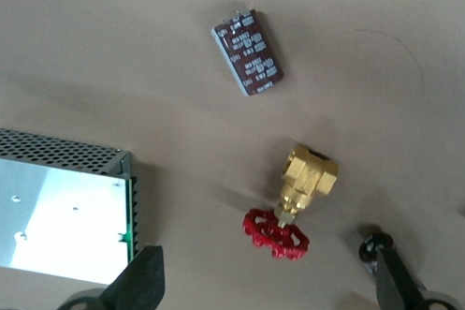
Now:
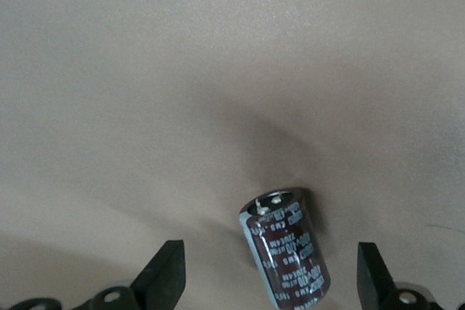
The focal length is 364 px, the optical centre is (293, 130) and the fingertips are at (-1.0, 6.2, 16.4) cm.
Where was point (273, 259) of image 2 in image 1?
[236, 53]
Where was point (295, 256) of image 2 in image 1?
[251, 49]
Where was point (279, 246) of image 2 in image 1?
[239, 42]
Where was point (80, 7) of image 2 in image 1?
out of view
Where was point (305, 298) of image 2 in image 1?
[263, 81]
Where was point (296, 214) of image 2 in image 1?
[248, 18]
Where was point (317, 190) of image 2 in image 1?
[269, 13]
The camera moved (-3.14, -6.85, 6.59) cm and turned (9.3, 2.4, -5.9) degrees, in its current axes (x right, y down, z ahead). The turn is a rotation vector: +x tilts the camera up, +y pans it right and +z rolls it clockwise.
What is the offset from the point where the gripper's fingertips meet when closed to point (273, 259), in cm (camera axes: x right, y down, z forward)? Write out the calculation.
In image 1: (236, 53)
Lens distortion: small
Without the rotation = (236, 53) rotated by (-9.3, -2.4, 5.9) degrees = (227, 107)
Shift in y = 107 − 259 = -152 px
Pixels from centre = 107 − 130 = -23 px
Depth = (focal length × move down − pixels from centre × move ahead) / shift = (364 × (-6.85) − (-23) × 6.59) / (-152) = (-2493.4 − (-151.57)) / (-152) = -2341.83 / (-152) = 15.4 cm
Right of the camera = (x − centre x) × depth / focal length = (273 − 293) × 15.4 / 364 = -0.8 cm
Down from the camera = (y − centre y) × depth / focal length = (259 − 130) × 15.4 / 364 = 5.5 cm
From the fingertips = (right, down, depth) − fingertips = (-0.8, 5.5, 15.4) − (-1.0, 6.2, 16.4) = (0.2, -0.7, -1.0) cm
Between the fingers? yes
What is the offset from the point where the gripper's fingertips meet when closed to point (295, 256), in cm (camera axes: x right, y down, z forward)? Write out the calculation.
In image 1: (251, 49)
Lens distortion: small
Without the rotation = (251, 49) rotated by (-9.3, -2.4, 5.9) degrees = (242, 104)
Shift in y = 104 − 256 = -152 px
Pixels from centre = 104 − 130 = -26 px
Depth = (focal length × move down − pixels from centre × move ahead) / shift = (364 × (-6.85) − (-26) × 6.59) / (-152) = (-2493.4 − (-171.34)) / (-152) = -2322.06 / (-152) = 15.3 cm
Right of the camera = (x − centre x) × depth / focal length = (295 − 293) × 15.3 / 364 = 0.1 cm
Down from the camera = (y − centre y) × depth / focal length = (256 − 130) × 15.3 / 364 = 5.3 cm
From the fingertips = (right, down, depth) − fingertips = (0.1, 5.3, 15.3) − (-1.0, 6.2, 16.4) = (1.1, -0.9, -1.1) cm
Between the fingers? yes
